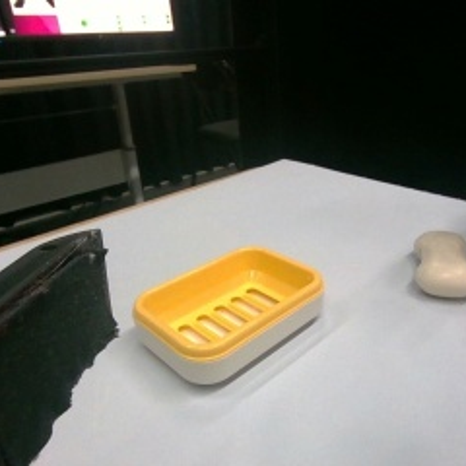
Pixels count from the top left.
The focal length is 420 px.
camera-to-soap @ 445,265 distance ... 0.355 metres.
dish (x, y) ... 228,313
